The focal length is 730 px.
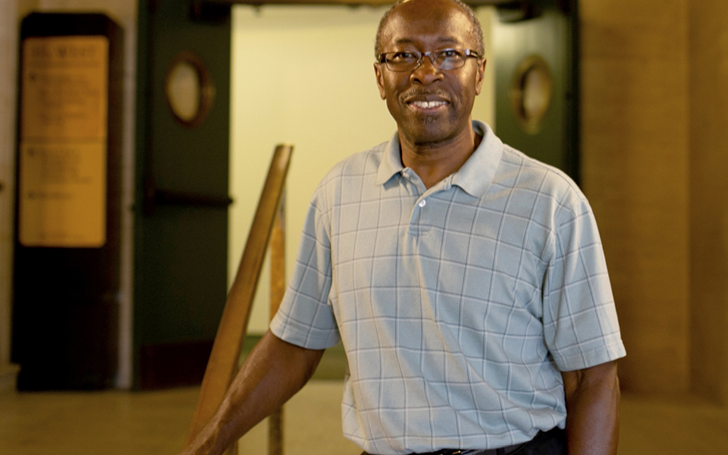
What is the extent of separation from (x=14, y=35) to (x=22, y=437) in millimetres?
2417

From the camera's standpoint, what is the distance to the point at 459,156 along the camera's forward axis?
1249 mm

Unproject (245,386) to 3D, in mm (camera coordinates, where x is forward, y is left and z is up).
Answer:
(1275, 206, -277)

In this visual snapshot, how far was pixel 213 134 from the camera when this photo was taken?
452cm

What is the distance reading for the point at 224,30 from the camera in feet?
14.9

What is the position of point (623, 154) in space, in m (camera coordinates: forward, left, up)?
(4.42, -1.55, 0.44)

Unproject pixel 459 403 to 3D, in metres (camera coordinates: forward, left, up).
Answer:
(1.12, -0.15, -0.27)

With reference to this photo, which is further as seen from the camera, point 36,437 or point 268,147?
point 268,147

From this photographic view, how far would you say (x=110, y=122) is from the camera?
4.37 metres

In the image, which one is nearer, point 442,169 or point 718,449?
point 442,169

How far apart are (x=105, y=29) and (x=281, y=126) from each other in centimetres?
318

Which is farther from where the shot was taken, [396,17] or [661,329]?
[661,329]

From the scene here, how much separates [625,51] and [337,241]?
370 cm

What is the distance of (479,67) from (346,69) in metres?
6.35

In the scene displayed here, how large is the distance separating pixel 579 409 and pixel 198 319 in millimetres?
3548

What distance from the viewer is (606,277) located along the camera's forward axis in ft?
3.66

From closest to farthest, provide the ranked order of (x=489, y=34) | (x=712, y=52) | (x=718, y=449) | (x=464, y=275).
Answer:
(x=464, y=275) → (x=718, y=449) → (x=712, y=52) → (x=489, y=34)

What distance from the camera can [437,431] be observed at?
3.68 ft

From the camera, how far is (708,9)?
4097 millimetres

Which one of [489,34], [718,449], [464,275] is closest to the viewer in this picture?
[464,275]

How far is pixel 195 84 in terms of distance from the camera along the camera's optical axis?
14.7 feet

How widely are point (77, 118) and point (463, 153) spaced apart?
3641 millimetres

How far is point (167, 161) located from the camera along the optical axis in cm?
426
